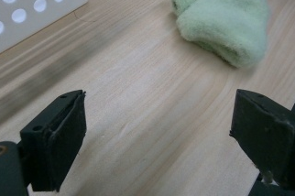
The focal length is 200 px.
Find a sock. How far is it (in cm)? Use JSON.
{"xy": [225, 17], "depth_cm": 15.0}
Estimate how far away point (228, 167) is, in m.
0.124
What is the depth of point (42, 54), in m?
0.138
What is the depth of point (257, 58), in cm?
14.9
